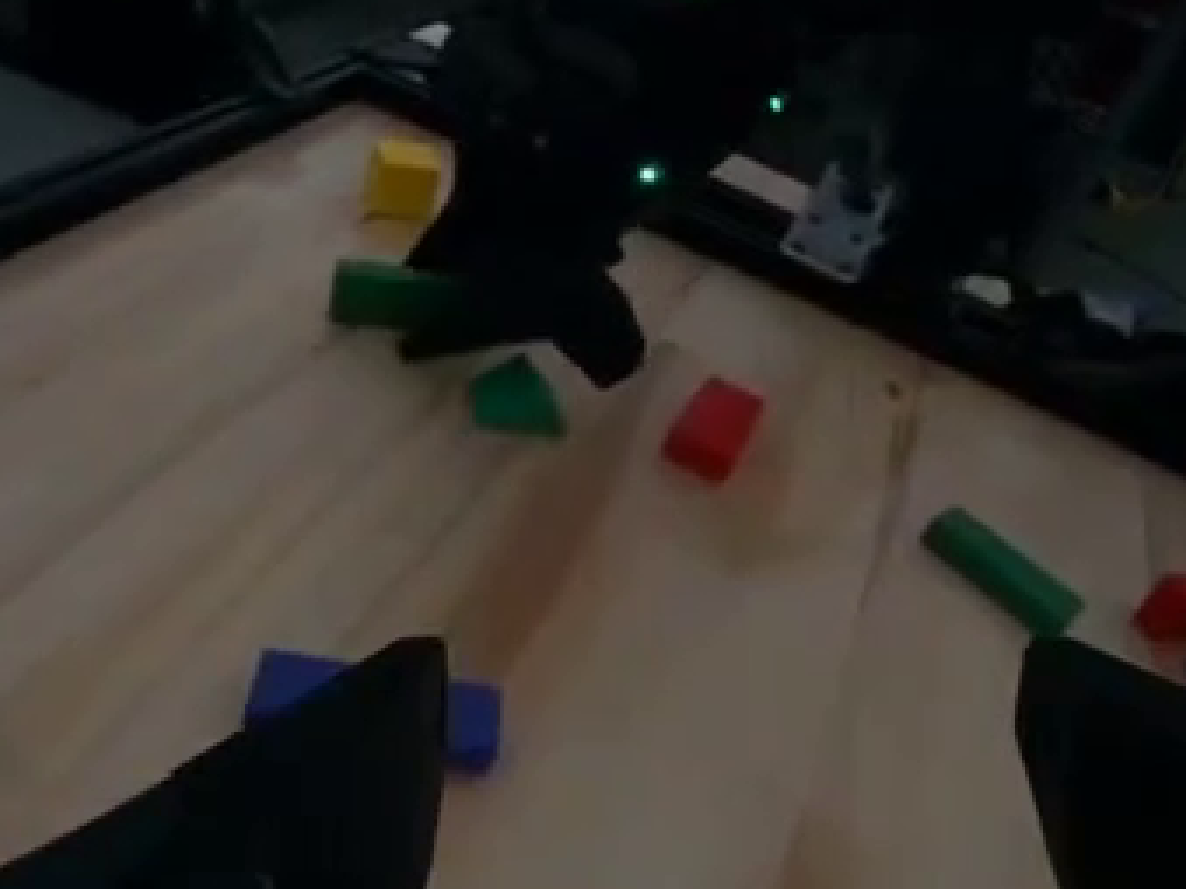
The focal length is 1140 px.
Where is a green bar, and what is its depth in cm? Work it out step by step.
Location: (967, 544)
Endpoints: (931, 520), (1069, 623)
Apparent size = √((1069 − 931)² + (623 − 520)²) = 172 px
True size ≈ 7.5 cm
Depth = focal length × true size / apparent size = 1140 × 7.5 / 172 = 49.7 cm
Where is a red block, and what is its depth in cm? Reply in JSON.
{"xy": [711, 435], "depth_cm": 51.7}
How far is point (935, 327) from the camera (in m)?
0.680
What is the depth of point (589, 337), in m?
0.448
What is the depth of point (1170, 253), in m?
3.577
